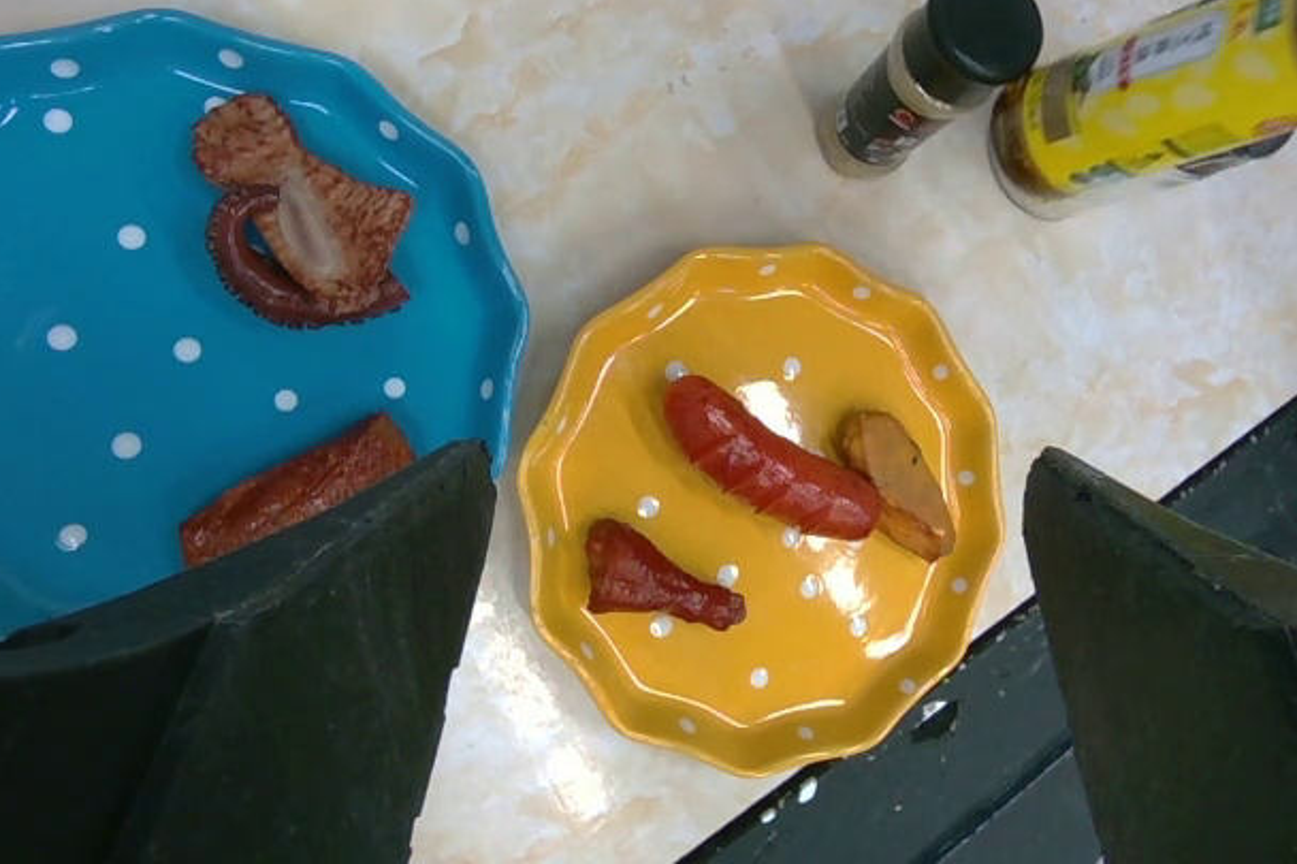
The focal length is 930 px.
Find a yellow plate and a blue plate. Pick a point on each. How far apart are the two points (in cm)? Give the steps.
Yellow plate: pixel (775, 694), depth ≈ 35.3 cm
Blue plate: pixel (65, 393), depth ≈ 27.3 cm
Gap in the image plane ≈ 24.6 cm
Depth gap = 35.3 − 27.3 = 8.0 cm
Total distance = √(gap in the image plane² + depth gap²) = √(24.6² + 8.0²) = 25.9 cm
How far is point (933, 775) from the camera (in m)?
0.384
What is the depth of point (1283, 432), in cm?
47.5
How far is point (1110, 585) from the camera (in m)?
0.113
